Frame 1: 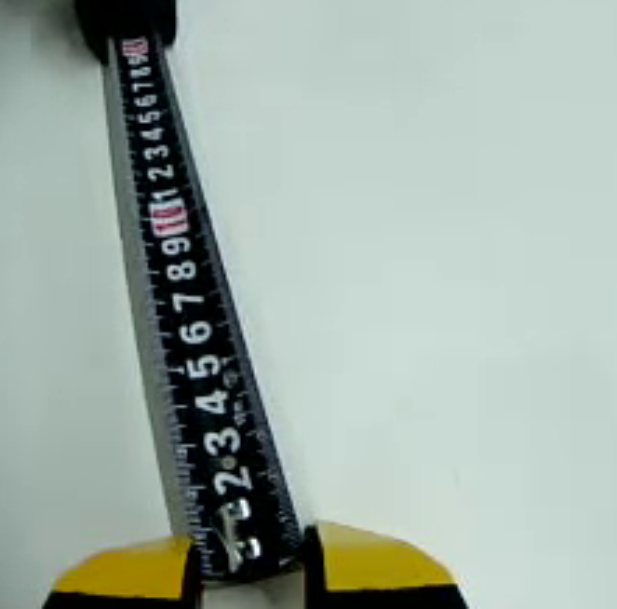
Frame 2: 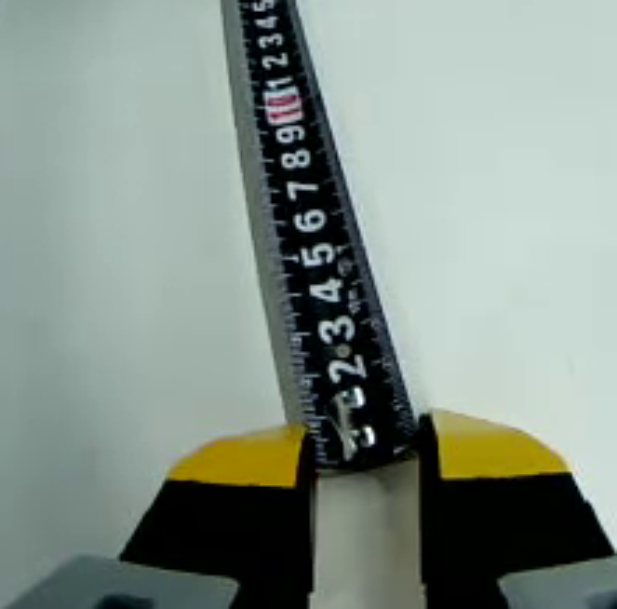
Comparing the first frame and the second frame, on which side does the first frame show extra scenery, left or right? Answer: Right.
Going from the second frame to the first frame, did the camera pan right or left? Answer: Right.
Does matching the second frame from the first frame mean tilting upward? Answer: No.
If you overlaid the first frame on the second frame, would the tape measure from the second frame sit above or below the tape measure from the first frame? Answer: Above.
